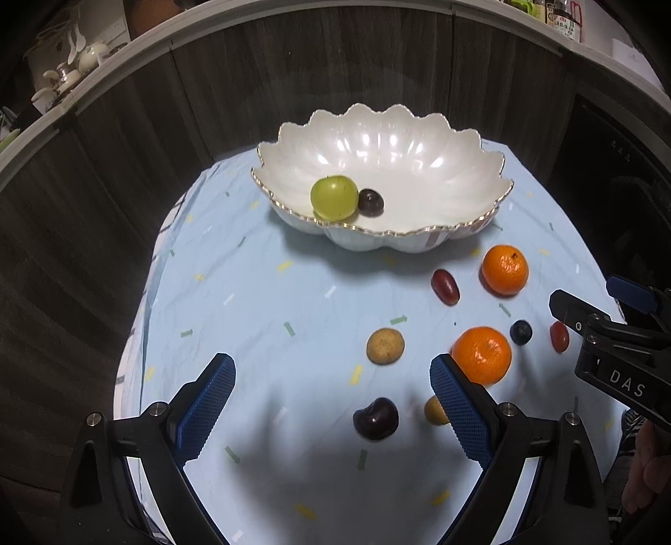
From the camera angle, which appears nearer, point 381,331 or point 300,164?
point 381,331

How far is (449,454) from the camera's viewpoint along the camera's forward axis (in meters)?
0.137

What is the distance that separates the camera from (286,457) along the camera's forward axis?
14.8cm

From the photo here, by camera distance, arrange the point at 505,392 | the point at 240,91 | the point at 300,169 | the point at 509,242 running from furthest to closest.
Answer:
1. the point at 240,91
2. the point at 300,169
3. the point at 509,242
4. the point at 505,392

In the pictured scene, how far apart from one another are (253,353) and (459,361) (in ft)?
0.509

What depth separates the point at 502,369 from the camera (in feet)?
0.461

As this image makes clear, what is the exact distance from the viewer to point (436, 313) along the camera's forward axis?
0.202 m

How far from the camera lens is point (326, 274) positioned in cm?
23.4

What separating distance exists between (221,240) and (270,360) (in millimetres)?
155

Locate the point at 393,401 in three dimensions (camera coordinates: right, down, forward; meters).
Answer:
(0.043, 0.083, 0.166)

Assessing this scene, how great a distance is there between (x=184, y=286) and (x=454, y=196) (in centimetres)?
32.2

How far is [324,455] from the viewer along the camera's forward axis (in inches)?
5.84

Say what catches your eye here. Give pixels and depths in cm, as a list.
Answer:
- blueberry (521, 332): 17.0 cm
- tan round fruit (385, 346): 17.3 cm
- dark cherry (375, 419): 14.2 cm
- dark grape (370, 203): 25.2 cm
- small tan fruit (434, 411): 14.6 cm
- green fruit (334, 198): 23.3 cm

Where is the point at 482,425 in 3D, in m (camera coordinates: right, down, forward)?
(0.047, 0.044, 0.062)

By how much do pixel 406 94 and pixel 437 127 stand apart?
0.812ft

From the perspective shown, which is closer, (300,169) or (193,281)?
(193,281)

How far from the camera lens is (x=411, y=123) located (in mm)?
310

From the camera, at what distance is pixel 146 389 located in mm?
177
